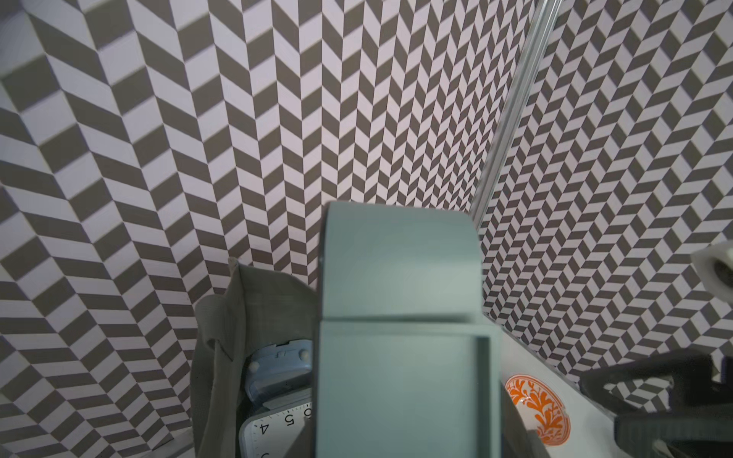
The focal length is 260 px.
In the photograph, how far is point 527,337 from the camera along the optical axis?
67.6cm

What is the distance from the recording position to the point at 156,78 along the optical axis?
8.39 inches

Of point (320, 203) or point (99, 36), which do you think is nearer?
point (99, 36)

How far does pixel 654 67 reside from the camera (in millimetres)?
401

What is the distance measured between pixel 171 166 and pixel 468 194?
0.585 m

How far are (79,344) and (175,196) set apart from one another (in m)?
0.178

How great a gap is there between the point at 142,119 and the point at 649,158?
27.17 inches

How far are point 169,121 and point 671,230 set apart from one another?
717 mm

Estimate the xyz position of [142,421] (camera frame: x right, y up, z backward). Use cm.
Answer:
(-33.3, -23.8, -35.6)

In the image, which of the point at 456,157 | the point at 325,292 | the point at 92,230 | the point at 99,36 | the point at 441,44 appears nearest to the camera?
the point at 325,292

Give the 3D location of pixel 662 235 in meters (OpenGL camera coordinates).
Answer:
(0.486, 0.008, -0.442)

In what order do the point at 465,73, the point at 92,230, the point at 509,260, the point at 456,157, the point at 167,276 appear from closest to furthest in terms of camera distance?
the point at 92,230 < the point at 167,276 < the point at 465,73 < the point at 456,157 < the point at 509,260

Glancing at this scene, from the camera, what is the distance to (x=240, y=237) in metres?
0.329

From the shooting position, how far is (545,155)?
54.3cm

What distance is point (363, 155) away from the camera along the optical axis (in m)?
0.395

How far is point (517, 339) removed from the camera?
0.684 m

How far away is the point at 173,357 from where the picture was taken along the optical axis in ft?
1.127

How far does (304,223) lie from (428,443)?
0.350 meters

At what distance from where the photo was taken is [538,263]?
23.82 inches

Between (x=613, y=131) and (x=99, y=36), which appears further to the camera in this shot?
(x=613, y=131)

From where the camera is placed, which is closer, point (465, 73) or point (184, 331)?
point (184, 331)

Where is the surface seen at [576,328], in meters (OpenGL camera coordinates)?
(0.440, -0.187, -0.577)

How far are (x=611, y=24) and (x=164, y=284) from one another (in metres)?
0.749
